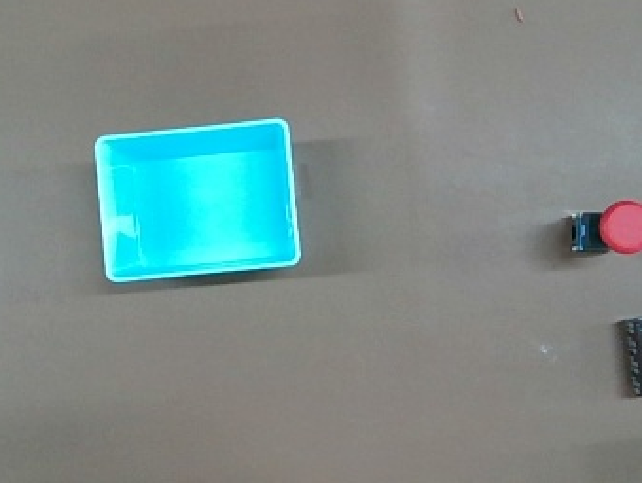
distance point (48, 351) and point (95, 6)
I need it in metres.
0.289 m

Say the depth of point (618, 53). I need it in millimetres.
610 mm

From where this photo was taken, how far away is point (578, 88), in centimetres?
60.9 cm

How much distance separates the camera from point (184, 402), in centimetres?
59.7 cm

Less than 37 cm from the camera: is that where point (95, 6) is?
Nope

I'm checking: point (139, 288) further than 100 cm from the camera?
Nope

